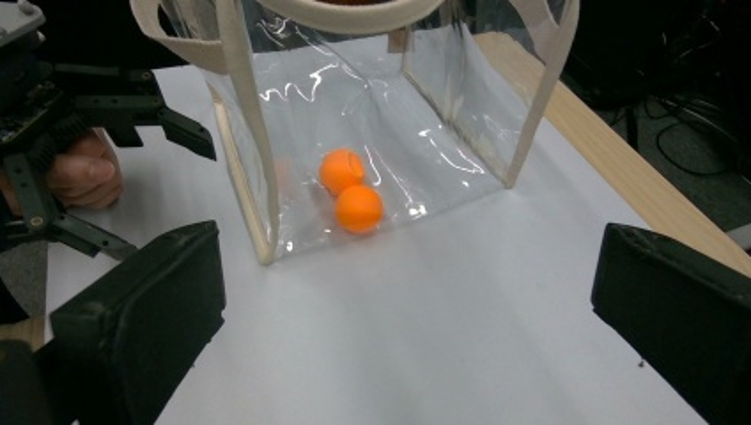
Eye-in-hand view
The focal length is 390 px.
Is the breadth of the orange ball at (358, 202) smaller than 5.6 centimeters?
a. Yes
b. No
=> a
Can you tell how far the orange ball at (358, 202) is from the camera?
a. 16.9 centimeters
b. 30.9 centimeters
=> b
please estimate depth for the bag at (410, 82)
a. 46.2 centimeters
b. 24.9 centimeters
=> a
